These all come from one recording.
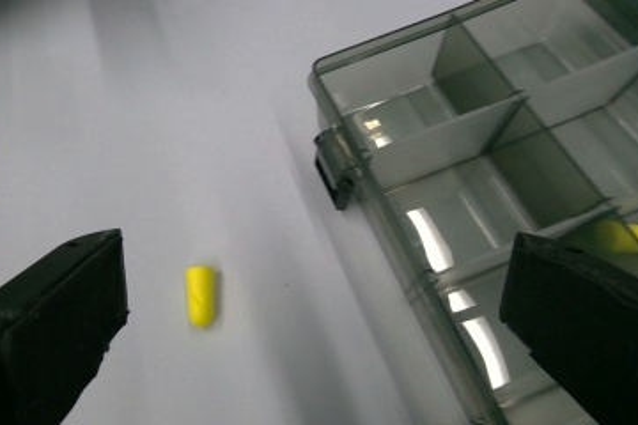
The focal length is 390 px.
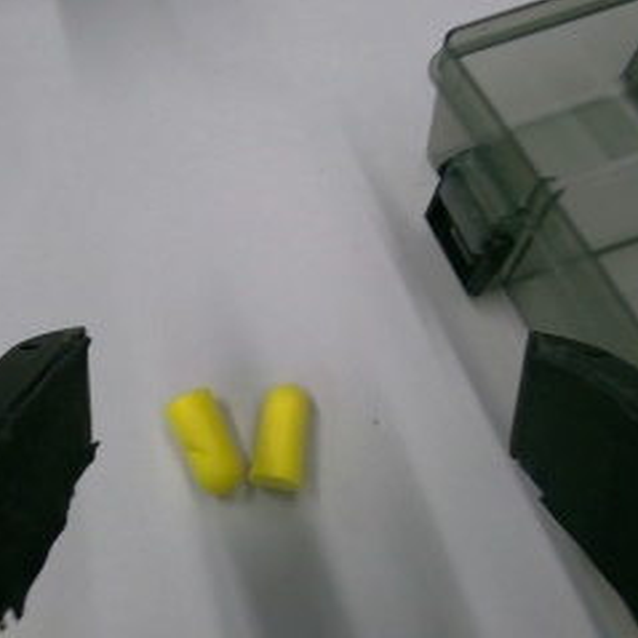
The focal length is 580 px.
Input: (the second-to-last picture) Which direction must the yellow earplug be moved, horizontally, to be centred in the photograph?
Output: right
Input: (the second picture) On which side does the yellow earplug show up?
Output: left
